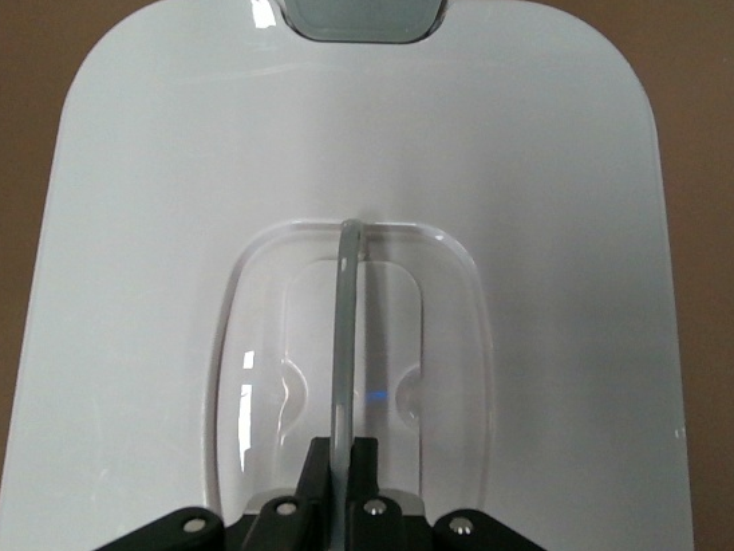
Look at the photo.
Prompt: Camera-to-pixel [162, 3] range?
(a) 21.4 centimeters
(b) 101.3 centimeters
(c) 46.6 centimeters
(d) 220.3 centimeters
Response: a

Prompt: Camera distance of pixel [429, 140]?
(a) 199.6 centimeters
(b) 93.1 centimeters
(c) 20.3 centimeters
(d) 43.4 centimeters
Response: c

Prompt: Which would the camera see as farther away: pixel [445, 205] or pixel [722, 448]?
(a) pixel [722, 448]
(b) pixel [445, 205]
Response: a

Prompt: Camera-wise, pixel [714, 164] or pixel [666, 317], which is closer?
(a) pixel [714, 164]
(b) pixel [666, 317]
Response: b

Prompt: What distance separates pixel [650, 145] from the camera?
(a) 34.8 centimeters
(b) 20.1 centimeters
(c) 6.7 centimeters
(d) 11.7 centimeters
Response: b

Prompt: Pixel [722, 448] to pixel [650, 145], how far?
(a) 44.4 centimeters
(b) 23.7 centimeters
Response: b

